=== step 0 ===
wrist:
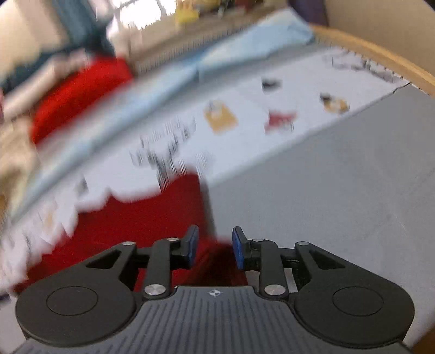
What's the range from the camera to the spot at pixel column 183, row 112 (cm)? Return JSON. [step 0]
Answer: {"result_cm": 53.3}
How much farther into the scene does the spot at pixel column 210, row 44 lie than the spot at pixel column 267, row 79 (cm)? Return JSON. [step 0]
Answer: {"result_cm": 44.1}
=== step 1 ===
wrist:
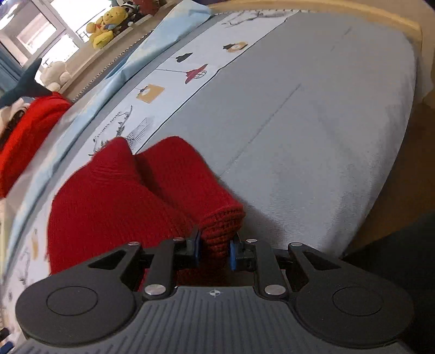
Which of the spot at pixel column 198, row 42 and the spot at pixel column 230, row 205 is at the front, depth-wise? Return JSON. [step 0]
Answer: {"result": "spot at pixel column 230, row 205"}
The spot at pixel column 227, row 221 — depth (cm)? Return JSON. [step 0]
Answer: {"result_cm": 28.5}
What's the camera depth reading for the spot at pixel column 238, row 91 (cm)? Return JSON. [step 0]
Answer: {"result_cm": 49.7}
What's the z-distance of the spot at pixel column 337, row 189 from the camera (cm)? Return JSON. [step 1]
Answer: {"result_cm": 19.3}
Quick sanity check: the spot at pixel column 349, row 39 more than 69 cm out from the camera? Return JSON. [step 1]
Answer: {"result": false}
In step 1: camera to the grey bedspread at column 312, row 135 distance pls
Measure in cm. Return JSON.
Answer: {"result_cm": 23.7}
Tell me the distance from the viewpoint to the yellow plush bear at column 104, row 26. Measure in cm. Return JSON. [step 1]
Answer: {"result_cm": 92.9}
